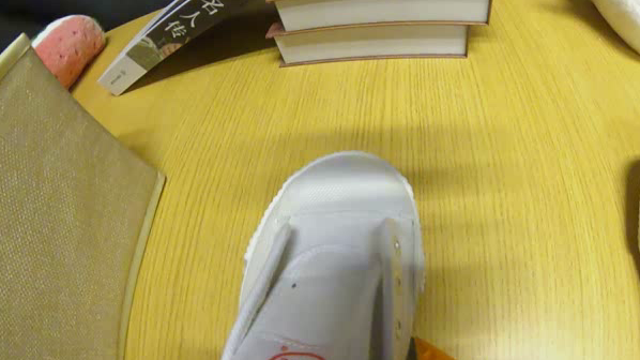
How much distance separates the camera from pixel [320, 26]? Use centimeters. 27.1 centimeters.
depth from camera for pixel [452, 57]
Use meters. Estimated at 0.275 meters.
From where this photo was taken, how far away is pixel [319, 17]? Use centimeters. Approximately 26.2 centimeters.
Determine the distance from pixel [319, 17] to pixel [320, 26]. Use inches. 0.4 inches or so.
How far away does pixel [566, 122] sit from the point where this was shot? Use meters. Its depth is about 0.208 meters.
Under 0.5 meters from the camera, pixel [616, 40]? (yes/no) yes
